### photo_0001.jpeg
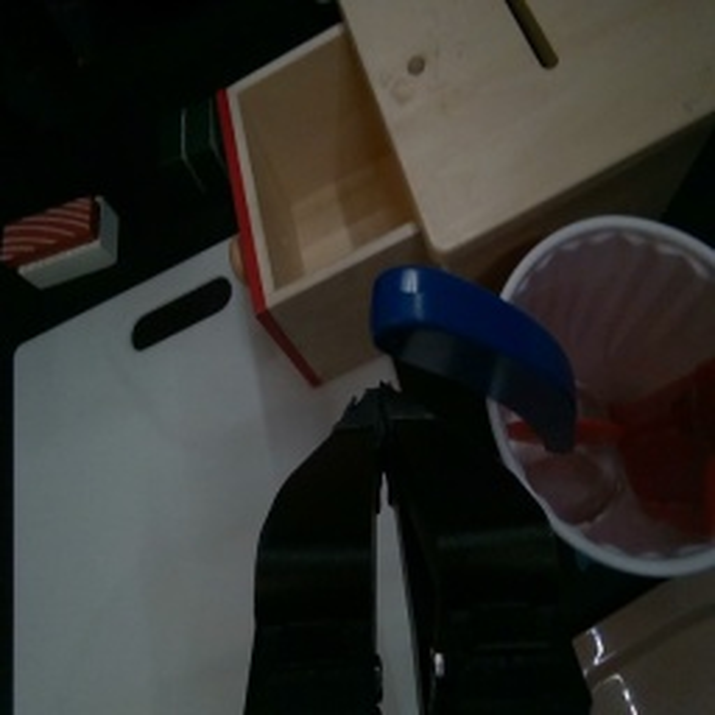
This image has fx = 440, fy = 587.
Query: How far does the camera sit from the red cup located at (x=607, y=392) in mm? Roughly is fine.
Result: ~256 mm
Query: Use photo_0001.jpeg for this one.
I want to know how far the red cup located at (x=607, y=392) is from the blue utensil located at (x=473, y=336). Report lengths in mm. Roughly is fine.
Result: ~168 mm
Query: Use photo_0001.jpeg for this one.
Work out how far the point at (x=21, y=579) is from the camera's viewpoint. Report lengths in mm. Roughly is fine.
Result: ~307 mm
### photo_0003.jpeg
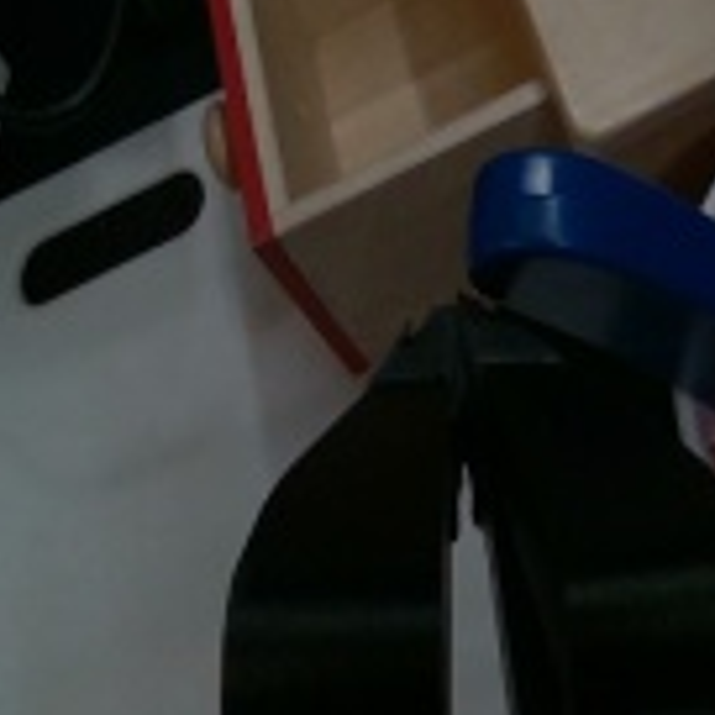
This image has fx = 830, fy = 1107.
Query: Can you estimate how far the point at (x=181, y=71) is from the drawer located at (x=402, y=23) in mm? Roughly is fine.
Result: ~102 mm
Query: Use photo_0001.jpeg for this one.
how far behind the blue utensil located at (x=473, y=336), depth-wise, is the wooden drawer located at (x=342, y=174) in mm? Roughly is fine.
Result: ~210 mm
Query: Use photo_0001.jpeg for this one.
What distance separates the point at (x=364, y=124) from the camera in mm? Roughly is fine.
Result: ~314 mm
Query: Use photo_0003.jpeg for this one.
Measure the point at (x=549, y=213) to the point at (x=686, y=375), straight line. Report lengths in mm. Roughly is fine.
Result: ~52 mm
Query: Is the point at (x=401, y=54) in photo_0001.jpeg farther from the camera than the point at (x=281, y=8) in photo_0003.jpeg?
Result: no
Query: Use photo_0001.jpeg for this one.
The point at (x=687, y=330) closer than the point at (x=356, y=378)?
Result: yes
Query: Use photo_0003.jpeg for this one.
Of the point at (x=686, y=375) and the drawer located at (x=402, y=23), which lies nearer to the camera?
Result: the point at (x=686, y=375)
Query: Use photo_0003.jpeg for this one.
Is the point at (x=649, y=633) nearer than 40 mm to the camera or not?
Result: no
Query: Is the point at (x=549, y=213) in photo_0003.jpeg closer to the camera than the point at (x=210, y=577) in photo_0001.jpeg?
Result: yes
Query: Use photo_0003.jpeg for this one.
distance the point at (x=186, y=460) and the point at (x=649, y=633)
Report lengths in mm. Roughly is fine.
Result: ~267 mm
